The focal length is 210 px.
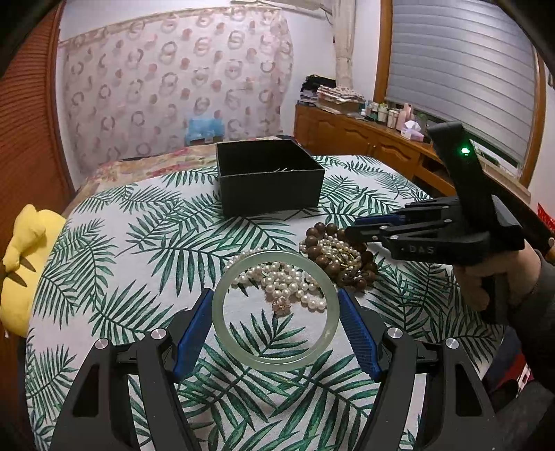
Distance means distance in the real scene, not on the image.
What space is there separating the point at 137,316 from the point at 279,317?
12.4 centimetres

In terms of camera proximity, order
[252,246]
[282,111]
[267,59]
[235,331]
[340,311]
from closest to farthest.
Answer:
[340,311]
[235,331]
[252,246]
[267,59]
[282,111]

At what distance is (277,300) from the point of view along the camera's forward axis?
17.0 cm

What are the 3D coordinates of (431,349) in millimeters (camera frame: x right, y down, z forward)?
(64, 47, 62)

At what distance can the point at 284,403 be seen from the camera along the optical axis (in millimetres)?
112

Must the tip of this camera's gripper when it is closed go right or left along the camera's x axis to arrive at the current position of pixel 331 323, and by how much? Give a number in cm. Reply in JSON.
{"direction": "right", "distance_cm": 3.1}

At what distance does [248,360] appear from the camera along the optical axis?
0.319 ft

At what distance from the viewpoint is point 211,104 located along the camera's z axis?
170.7 cm

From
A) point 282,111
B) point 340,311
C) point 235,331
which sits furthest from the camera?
point 282,111

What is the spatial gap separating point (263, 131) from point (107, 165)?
155.2 centimetres

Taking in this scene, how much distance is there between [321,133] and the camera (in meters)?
1.804

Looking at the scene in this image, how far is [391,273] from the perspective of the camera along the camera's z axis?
0.206 m

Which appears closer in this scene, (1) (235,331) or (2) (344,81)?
(1) (235,331)

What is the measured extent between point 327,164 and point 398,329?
1.280 ft

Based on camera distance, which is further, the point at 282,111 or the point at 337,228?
the point at 282,111

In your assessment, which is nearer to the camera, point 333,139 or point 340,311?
point 340,311

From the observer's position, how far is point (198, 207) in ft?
0.887

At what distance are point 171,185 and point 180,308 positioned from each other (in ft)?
0.757

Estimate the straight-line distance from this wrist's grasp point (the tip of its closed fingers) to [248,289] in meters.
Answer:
0.060

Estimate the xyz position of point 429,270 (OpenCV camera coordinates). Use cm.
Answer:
(18.6, 4.1, 21.1)

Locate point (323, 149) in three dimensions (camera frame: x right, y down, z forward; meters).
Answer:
(0.426, -0.810, 1.847)

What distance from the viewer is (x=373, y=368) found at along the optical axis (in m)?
0.063

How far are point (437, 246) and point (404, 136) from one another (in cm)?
141.0

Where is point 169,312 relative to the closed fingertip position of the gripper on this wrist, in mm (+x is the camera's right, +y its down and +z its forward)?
(-91, 30, 26)

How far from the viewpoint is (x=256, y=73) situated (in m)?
1.635

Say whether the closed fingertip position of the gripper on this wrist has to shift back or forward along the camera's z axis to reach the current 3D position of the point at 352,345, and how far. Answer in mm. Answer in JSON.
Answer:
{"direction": "back", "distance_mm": 41}

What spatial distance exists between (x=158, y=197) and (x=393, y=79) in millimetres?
2104
